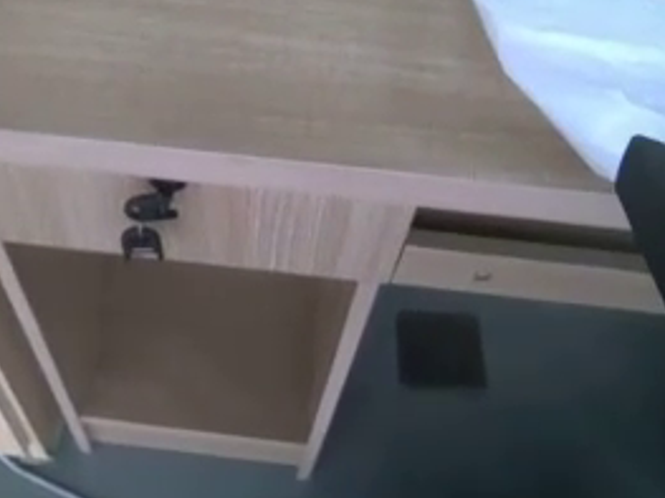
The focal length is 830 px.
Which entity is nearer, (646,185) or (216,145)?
(646,185)

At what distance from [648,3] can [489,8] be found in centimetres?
7.0

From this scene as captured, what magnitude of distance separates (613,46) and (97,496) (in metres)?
0.858

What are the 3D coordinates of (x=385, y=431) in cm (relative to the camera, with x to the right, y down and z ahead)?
(6.5, 23.7, 111.8)

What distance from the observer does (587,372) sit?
3.939ft

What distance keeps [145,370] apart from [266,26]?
1.967ft

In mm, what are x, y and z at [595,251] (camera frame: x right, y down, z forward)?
(163, 1, 552)

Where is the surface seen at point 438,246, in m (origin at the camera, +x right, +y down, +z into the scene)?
(0.064, -0.002, 0.535)

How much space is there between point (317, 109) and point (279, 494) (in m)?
0.724

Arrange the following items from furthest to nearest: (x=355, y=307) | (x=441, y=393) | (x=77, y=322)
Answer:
(x=441, y=393) → (x=77, y=322) → (x=355, y=307)

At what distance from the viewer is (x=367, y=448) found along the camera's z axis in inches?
43.44

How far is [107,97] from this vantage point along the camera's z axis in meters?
0.434

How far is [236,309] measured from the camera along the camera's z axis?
1.034 m

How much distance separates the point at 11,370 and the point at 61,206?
1.211 ft

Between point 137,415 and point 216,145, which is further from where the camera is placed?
point 137,415

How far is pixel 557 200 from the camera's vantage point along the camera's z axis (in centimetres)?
45.0

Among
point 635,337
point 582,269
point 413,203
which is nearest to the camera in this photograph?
point 413,203

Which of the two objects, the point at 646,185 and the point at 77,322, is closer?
the point at 646,185

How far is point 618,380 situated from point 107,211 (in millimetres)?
896

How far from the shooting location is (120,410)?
950mm

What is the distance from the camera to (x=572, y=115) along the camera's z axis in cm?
42.1

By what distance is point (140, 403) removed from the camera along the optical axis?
95.9 centimetres

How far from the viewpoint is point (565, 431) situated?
115.4cm
